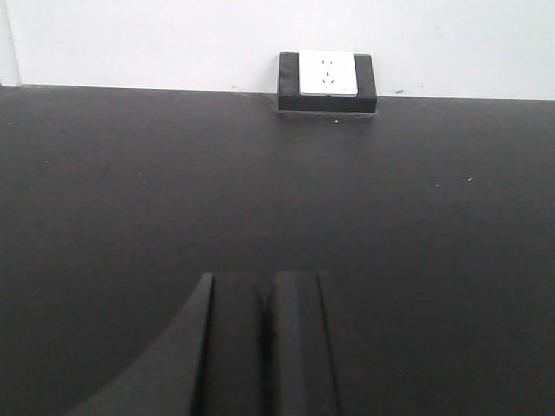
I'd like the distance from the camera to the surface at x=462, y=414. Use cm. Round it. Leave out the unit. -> 28
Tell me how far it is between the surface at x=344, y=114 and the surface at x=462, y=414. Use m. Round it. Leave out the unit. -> 0.51
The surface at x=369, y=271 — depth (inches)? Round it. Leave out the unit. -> 16
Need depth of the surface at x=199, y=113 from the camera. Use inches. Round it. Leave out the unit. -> 28
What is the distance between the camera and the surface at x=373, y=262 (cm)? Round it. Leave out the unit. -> 41
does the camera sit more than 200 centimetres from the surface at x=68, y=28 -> No.
